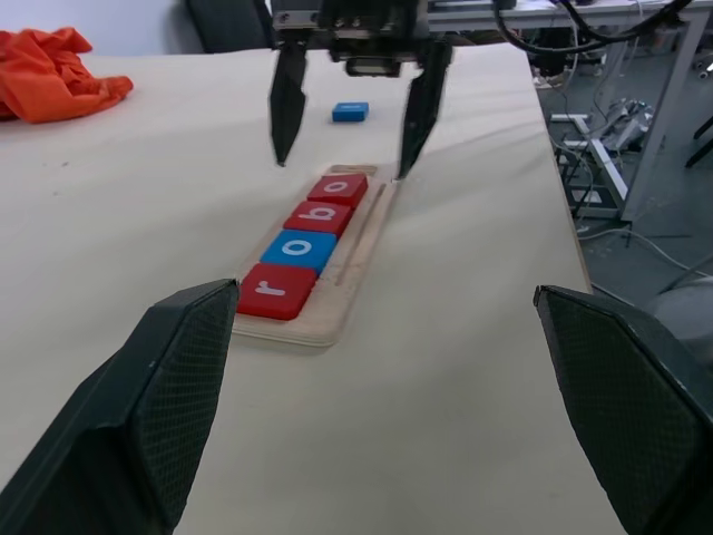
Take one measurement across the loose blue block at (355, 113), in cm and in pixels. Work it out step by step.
Actual span ≈ 2.9 cm
Edge pixels: (332, 113), (368, 113)
Apparent span = 368 - 332 = 36 px
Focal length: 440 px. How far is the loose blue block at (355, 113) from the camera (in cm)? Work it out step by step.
Depth = focal length · actual span / apparent span = 440 · 2.9 / 36 = 35.4 cm
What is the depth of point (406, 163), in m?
0.253
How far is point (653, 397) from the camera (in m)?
0.063
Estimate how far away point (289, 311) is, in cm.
17.0
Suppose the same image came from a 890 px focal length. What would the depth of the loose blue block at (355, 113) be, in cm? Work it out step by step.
Depth = focal length · actual span / apparent span = 890 · 2.9 / 36 = 71.7 cm
